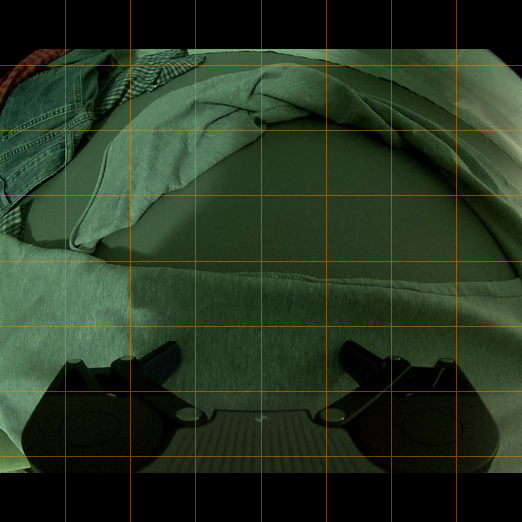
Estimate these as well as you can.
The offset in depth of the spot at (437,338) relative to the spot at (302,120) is -8.2 cm.
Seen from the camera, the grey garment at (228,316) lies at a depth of 14.5 cm.
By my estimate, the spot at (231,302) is 14.8 cm from the camera.
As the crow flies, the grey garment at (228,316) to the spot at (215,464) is 10.6 cm.
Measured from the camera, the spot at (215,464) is 4.2 cm away.
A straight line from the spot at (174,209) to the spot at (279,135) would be 12.4 cm long.
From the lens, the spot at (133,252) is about 16.7 cm away.
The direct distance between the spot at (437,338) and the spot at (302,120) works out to 23.9 cm.
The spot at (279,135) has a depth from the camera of 20.3 cm.
